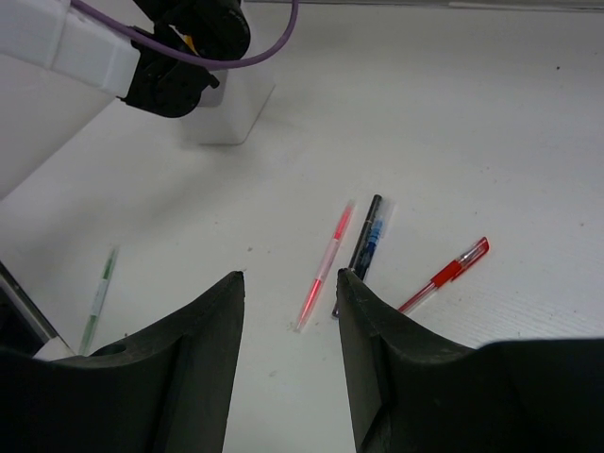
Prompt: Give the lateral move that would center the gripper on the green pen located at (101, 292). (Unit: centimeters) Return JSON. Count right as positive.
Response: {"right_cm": -24.8}

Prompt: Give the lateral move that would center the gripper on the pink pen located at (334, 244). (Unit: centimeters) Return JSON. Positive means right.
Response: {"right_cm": 3.8}

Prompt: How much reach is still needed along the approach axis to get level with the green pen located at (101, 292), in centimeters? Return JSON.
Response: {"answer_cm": 15.8}

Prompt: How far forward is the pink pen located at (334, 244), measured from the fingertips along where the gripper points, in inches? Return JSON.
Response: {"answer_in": 6.2}

